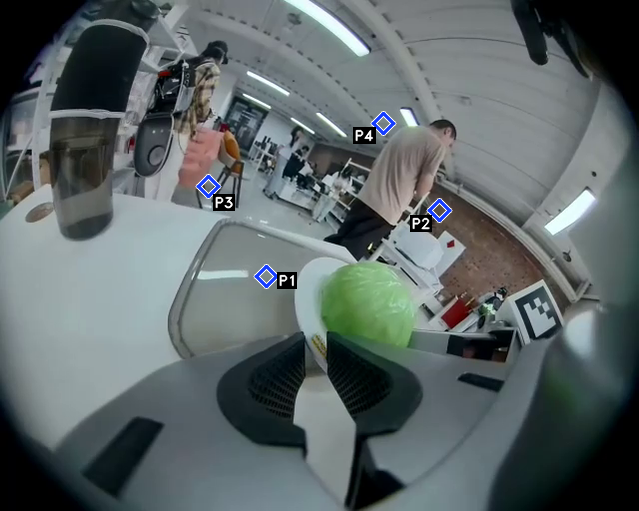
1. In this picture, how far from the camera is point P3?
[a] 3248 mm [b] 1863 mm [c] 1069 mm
[b]
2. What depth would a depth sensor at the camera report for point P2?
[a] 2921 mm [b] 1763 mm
[a]
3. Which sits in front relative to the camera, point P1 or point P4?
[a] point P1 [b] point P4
[a]
